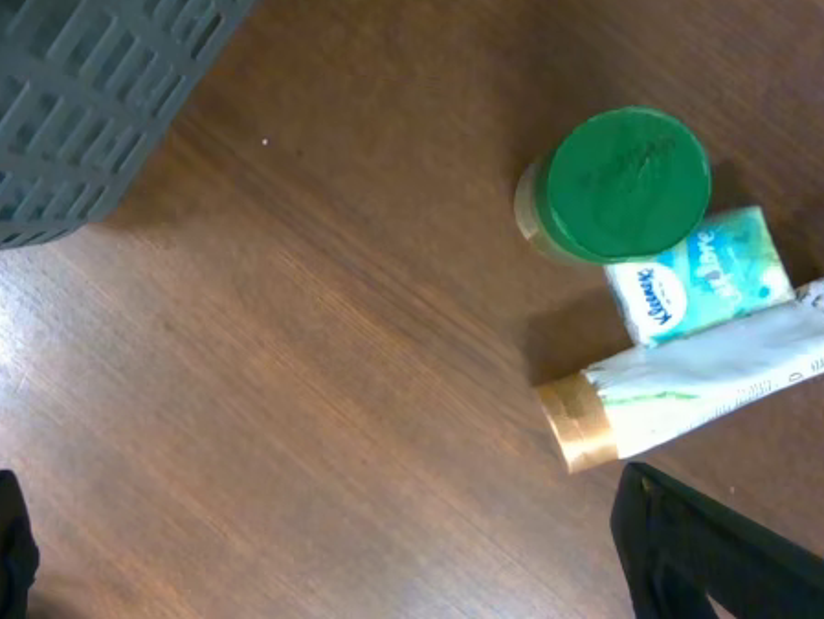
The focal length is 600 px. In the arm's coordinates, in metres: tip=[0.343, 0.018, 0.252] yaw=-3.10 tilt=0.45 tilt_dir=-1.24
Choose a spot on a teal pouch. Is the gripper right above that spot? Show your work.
Teal pouch: at (712, 280)
Going straight down, the gripper lands at: (384, 338)
Error right in the image ≈ 0.166 m
Error up in the image ≈ 0.037 m
Image right, in the arm's axes = (cos(yaw), sin(yaw)) = (cos(-3.10), sin(-3.10)) = (-0.999, -0.042)
Image up, in the arm's axes = (-sin(yaw), cos(yaw)) = (0.042, -0.999)
Move = error right · image right + error up · image up = 0.166 · (-0.999, -0.042) + 0.037 · (0.042, -0.999) = (-0.164, -0.044) m
Target = tip + move = (0.343, 0.018) + (-0.164, -0.044) = (0.179, -0.026) m
Length of the move = √((-0.164)² + (-0.044)²) = 0.170 m
Lined up (within 0.02 m)? 0.170 ≥ 0.02, so no
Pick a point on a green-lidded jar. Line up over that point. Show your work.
Green-lidded jar: at (610, 197)
Going straight down, the gripper lands at: (384, 338)
Error right in the image ≈ 0.098 m
Error up in the image ≈ 0.071 m
Image right, in the arm's axes = (cos(yaw), sin(yaw)) = (cos(-3.10), sin(-3.10)) = (-0.999, -0.042)
Image up, in the arm's axes = (-sin(yaw), cos(yaw)) = (0.042, -0.999)
Move = error right · image right + error up · image up = 0.098 · (-0.999, -0.042) + 0.071 · (0.042, -0.999) = (-0.095, -0.075) m
Target = tip + move = (0.343, 0.018) + (-0.095, -0.075) = (0.248, -0.057) m
Length of the move = √((-0.095)² + (-0.075)²) = 0.121 m
Lined up already (within 0.02 m)? 0.121 ≥ 0.02, so no
